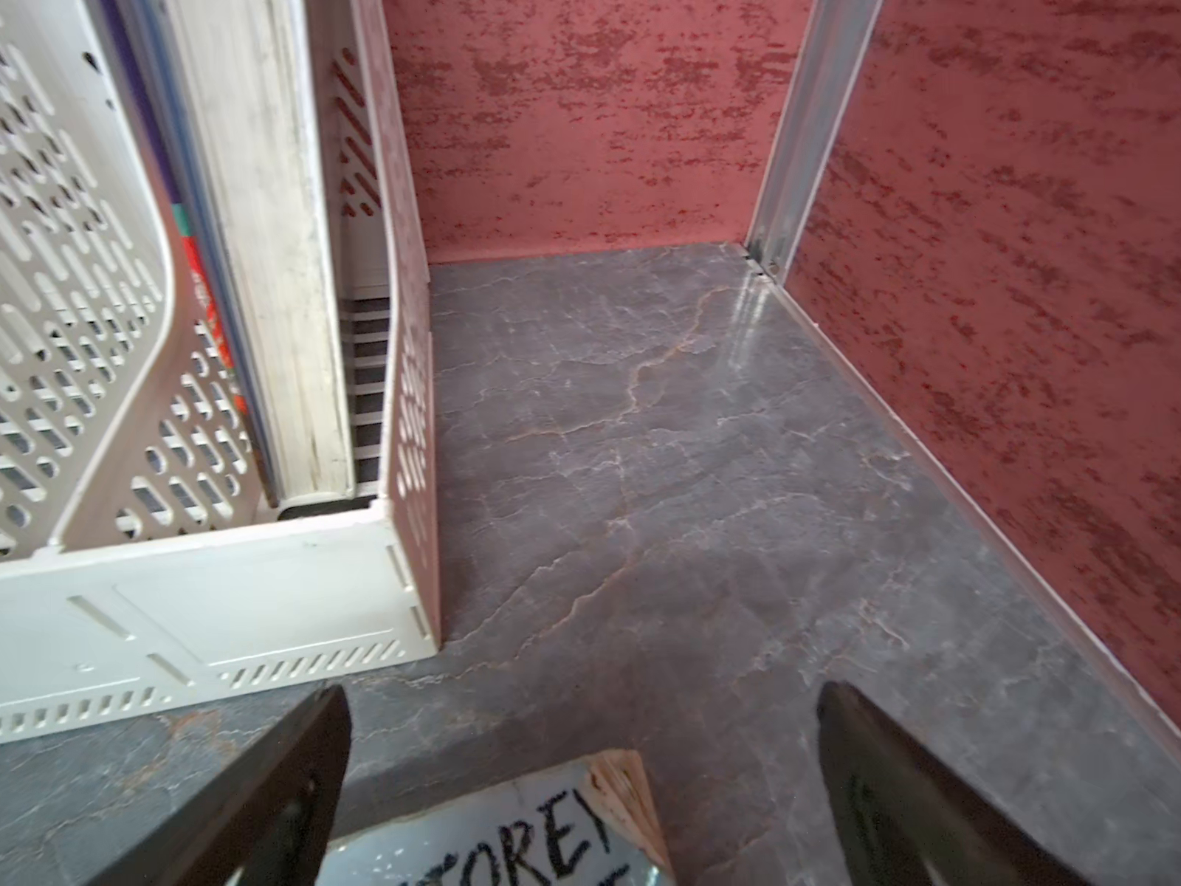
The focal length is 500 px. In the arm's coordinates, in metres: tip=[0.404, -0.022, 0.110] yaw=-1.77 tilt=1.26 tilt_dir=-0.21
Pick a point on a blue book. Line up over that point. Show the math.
Blue book: pixel (512, 836)
Spot straight below the gripper: (573, 797)
Offset right in the image ≈ -0.016 m
Offset up in the image ≈ -0.007 m
Image right, in the arm's axes = (cos(yaw), sin(yaw)) = (cos(-1.77), sin(-1.77)) = (-0.198, -0.980)
Image up, in the arm's axes = (-sin(yaw), cos(yaw)) = (0.980, -0.198)
Move = offset right × image right + offset up × image up = -0.016 × (-0.198, -0.980) + (-0.007) × (0.980, -0.198) = (-0.004, 0.017) m
Target = tip + move = (0.404, -0.022) + (-0.004, 0.017) = (0.400, -0.005) m
Distance to move = √((-0.004)² + 0.017²) = 0.017 m
Lined up to begin with (within 0.02 m)? 0.017 < 0.02, so yes
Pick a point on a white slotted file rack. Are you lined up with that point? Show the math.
White slotted file rack: pixel (128, 615)
Spot straight below the gripper: (573, 797)
Offset right in the image ≈ -0.126 m
Offset up in the image ≈ 0.034 m
Image right, in the arm's axes = (cos(yaw), sin(yaw)) = (cos(-1.77), sin(-1.77)) = (-0.198, -0.980)
Image up, in the arm's axes = (-sin(yaw), cos(yaw)) = (0.980, -0.198)
Move = offset right × image right + offset up × image up = -0.126 × (-0.198, -0.980) + 0.034 × (0.980, -0.198) = (0.058, 0.117) m
Target = tip + move = (0.404, -0.022) + (0.058, 0.117) = (0.462, 0.095) m
Distance to move = √(0.058² + 0.117²) = 0.131 m
Lined up (within 0.02 m)? 0.131 ≥ 0.02, so no
